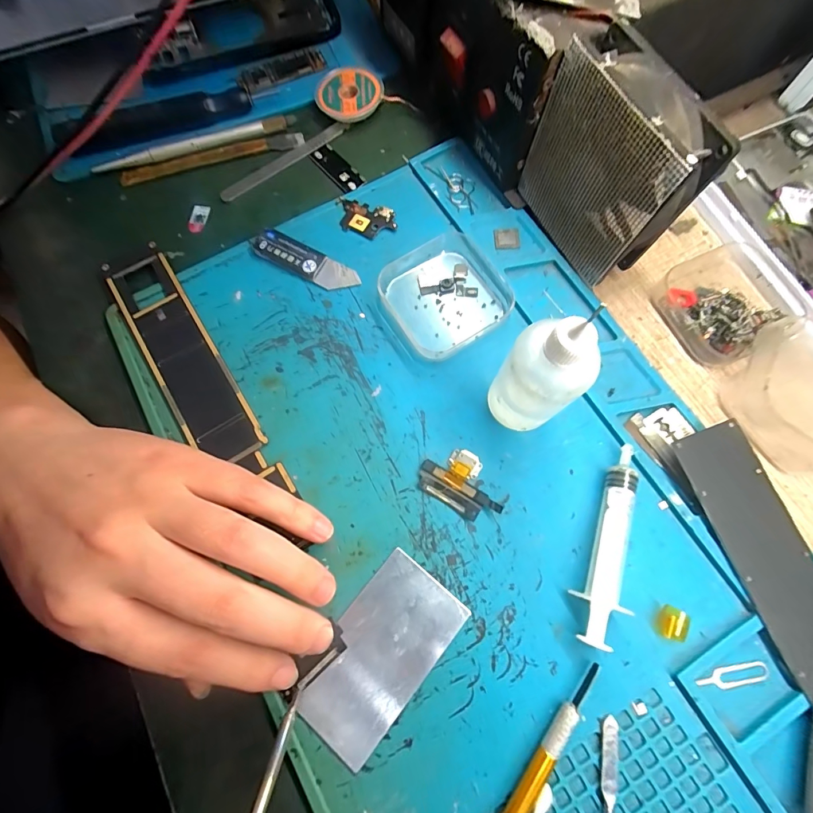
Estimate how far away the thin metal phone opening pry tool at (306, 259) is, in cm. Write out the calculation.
Edges: (255, 236), (354, 286)
Physical size parallel to the image plane ~ 6.6 cm
Size in the image = sqrt((354 - 255)**2 + (286 - 236)**2) = 111 px
Focal length ~ 400 px
Depth = focal length * physical size / size in the image = 400 * 6.6 / 111 = 23.8 cm
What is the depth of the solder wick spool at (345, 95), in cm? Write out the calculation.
Edges: (314, 95), (384, 95)
Physical size parallel to the image plane ~ 4.7 cm
Size in the image = 384 - 314 = 70 px
Depth = focal length * physical size / size in the image = 400 * 4.7 / 70 = 26.9 cm
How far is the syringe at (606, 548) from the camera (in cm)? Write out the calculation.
Edges: (618, 460), (612, 652)
Physical size parallel to the image plane ~ 9.0 cm
Size in the image = sqrt((618 - 612)**2 + (652 - 460)**2) = 192 px
Depth = focal length * physical size / size in the image = 400 * 9.0 / 192 = 18.8 cm
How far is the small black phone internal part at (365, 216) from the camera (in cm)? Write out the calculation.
Edges: (342, 216), (396, 228)
Physical size parallel to the image plane ~ 3.4 cm
Size in the image = sqrt((396 - 342)**2 + (228 - 216)**2) = 55 px
Depth = focal length * physical size / size in the image = 400 * 3.4 / 55 = 24.7 cm
